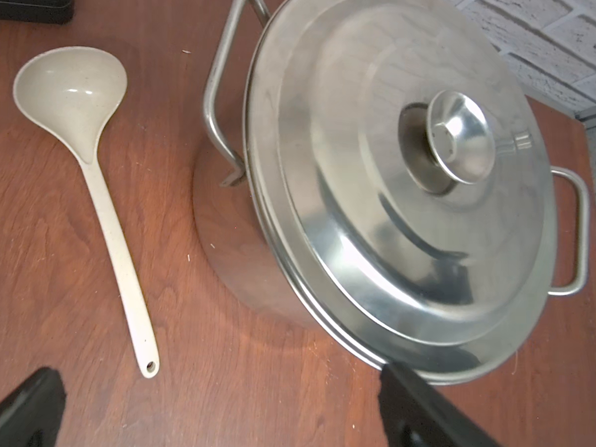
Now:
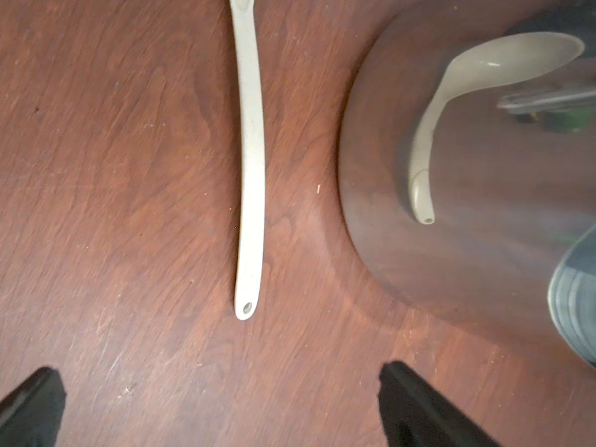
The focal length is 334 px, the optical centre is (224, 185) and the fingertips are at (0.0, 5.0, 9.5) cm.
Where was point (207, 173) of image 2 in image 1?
[94, 276]
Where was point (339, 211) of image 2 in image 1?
[210, 269]
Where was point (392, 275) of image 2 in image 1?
[277, 307]
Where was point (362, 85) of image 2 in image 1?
[199, 174]
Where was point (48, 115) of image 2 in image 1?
out of view
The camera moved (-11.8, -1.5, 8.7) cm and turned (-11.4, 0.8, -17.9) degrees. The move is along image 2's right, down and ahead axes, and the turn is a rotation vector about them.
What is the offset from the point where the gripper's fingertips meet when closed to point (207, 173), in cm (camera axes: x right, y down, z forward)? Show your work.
Match in image 1: (94, 276)
Lens distortion: small
Corrected for the turn = (94, 276) rotated by (11.4, -0.8, 17.9) degrees = (80, 165)
Disparity in x = 80 − 207 = -127 px
Pixels from centre = 80 − 224 = -144 px
Depth = (focal length × move right − pixels from centre × move ahead) / disparity = (334 × (-11.8) − (-144) × 8.7) / (-127) = (-3941.2 − (-1252.8)) / (-127) = -2688.4 / (-127) = 21.2 cm
Right of the camera = (x − centre x) × depth / focal length = (207 − 224) × 21.2 / 334 = -1.1 cm
Down from the camera = (y − centre y) × depth / focal length = (173 − 185) × 21.2 / 334 = -0.8 cm
From the fingertips = (right, down, depth) − fingertips = (-1.1, -0.8, 21.2) − (0.0, 5.0, 9.5) = (-1.1, -5.8, 11.7) cm
If I closed now, would that point be between the fingertips? no
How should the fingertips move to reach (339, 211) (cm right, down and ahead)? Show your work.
Match in image 1: (210, 269)
Lens distortion: small
Corrected for the turn = (210, 269) rotated by (11.4, -0.8, 17.9) degrees = (191, 193)
Disparity in x = 191 − 339 = -148 px
Pixels from centre = 191 − 224 = -33 px
Depth = (focal length × move right − pixels from centre × move ahead) / disparity = (334 × (-11.8) − (-33) × 8.7) / (-148) = (-3941.2 − (-287.1)) / (-148) = -3654.1 / (-148) = 24.7 cm
Right of the camera = (x − centre x) × depth / focal length = (339 − 224) × 24.7 / 334 = 8.5 cm
Down from the camera = (y − centre y) × depth / focal length = (211 − 185) × 24.7 / 334 = 1.9 cm
From the fingertips = (right, down, depth) − fingertips = (8.5, 1.9, 24.7) − (0.0, 5.0, 9.5) = (8.5, -3.1, 15.2) cm
If I closed now, would that point be between the fingertips? no
